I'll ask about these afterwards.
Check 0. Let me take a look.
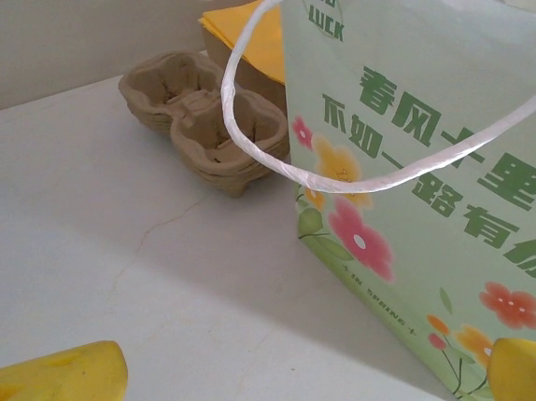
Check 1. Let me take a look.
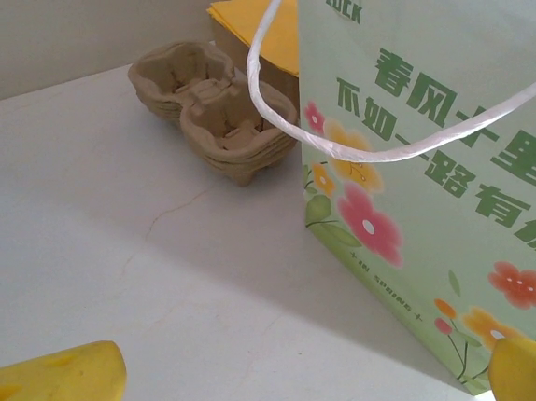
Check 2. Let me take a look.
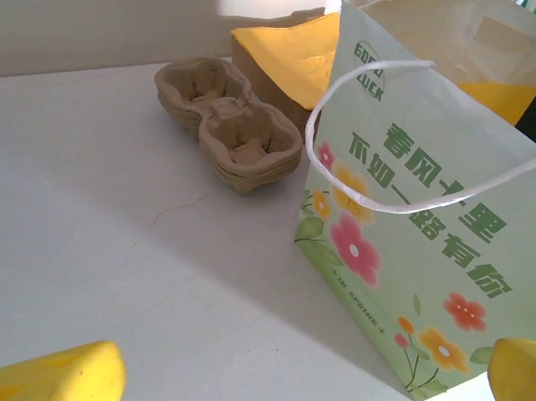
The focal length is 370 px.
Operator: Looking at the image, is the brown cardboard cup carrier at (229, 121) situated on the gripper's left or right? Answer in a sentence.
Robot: Relative to the end effector, the brown cardboard cup carrier at (229, 121) falls on the left.
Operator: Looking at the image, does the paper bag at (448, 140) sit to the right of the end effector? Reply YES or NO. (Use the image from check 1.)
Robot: YES
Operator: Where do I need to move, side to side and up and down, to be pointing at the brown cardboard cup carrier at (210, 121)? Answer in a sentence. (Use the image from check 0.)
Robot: The in-plane displacement between the gripper axis and the brown cardboard cup carrier at (210, 121) amounts to 98 mm left and 1 mm up.
